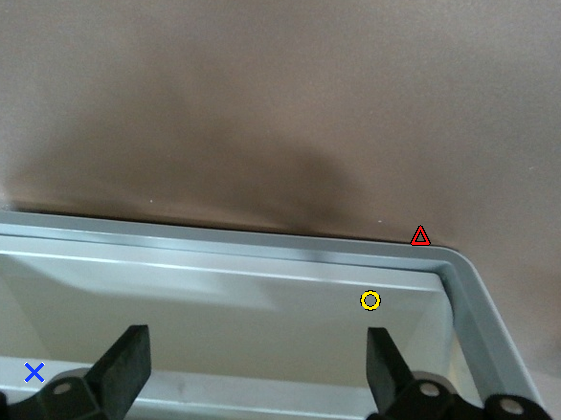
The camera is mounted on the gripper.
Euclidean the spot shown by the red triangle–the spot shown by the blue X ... 18.7 cm
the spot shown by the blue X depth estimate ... 14.3 cm
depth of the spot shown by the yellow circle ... 19.9 cm
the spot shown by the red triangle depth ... 20.1 cm
